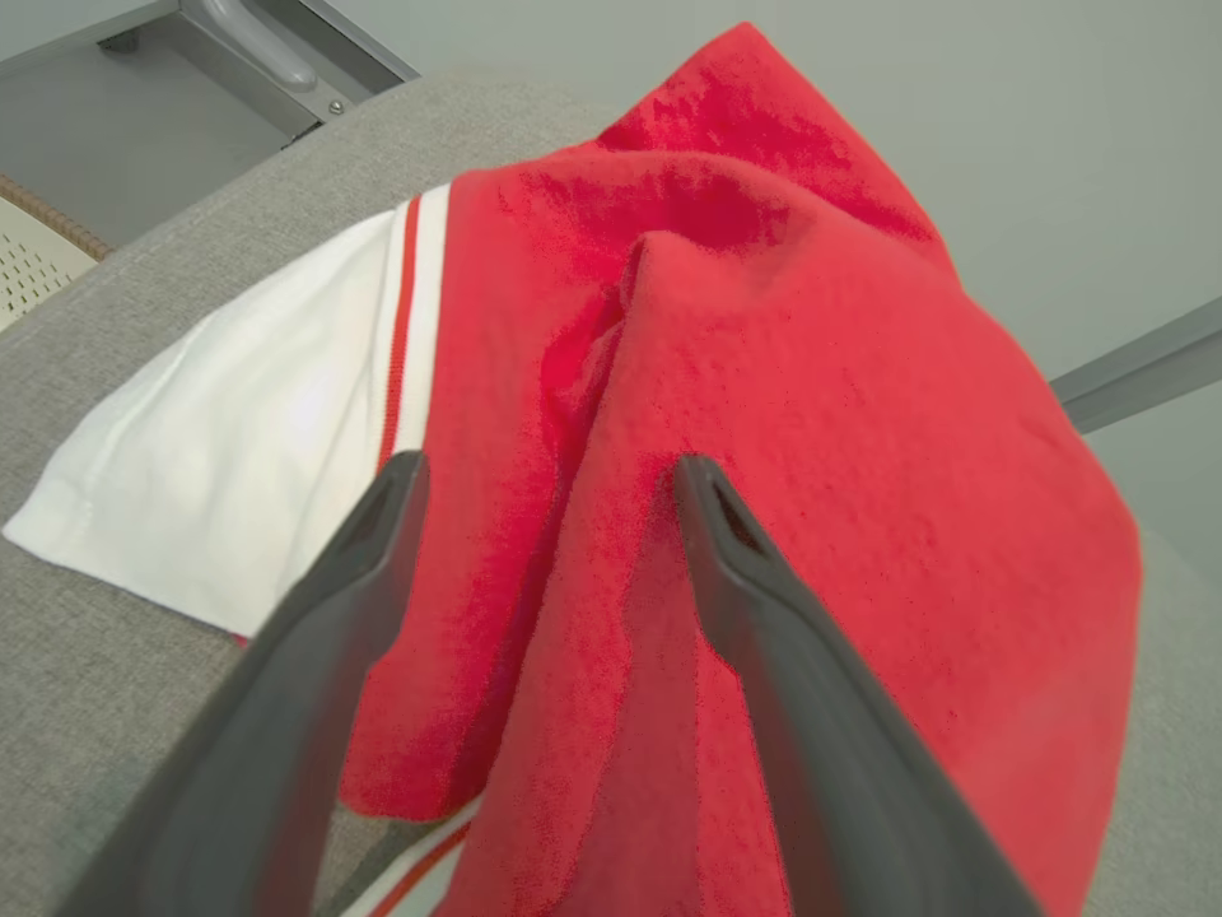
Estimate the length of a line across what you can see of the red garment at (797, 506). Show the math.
Actual span ≈ 13.8 cm
Edge pixels: (424, 438), (1140, 570)
Span in pixels = √((1140 - 424)² + (570 - 438)²) = 728 px
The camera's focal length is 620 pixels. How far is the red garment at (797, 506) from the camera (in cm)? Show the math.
Depth = focal length · actual span / span in pixels = 620 · 13.8 / 728 = 11.8 cm
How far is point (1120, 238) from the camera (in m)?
0.464
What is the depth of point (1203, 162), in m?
0.408
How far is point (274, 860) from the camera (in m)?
0.056
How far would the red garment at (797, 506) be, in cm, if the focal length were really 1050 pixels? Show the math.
Depth = focal length · actual span / span in pixels = 1050 · 13.8 / 728 = 19.9 cm
